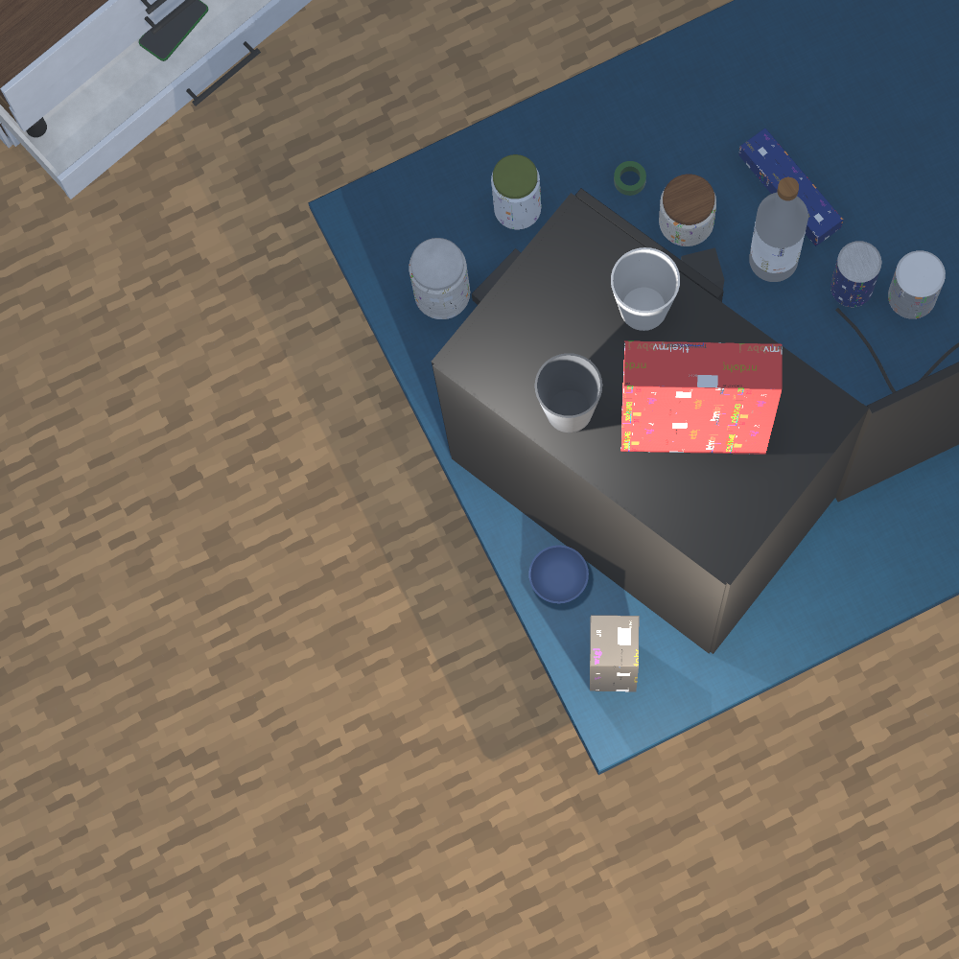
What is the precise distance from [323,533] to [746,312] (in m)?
1.100

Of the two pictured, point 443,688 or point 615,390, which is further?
point 443,688

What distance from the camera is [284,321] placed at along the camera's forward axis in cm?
471.0

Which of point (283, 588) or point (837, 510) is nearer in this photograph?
point (837, 510)

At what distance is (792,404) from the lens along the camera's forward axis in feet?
10.833

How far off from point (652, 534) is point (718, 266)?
2.178 ft

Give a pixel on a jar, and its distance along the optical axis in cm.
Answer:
(516, 192), 375.0 cm

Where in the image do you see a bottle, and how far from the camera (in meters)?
(779, 233), 3.655 meters

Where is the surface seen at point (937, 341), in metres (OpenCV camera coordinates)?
(0.704, -0.211, 3.807)

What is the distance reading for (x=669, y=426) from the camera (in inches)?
124.88

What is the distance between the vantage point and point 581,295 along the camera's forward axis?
3354 mm

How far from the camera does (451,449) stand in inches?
146.90

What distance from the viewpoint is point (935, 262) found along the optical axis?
12.220ft

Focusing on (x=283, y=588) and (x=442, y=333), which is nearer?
(x=442, y=333)

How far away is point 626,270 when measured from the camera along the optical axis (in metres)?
3.287

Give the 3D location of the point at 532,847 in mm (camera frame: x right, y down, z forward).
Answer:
(95, 658, 4432)

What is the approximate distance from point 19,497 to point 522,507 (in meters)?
1.296

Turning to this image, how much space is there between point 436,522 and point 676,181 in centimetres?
104.2

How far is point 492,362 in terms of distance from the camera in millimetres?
3335
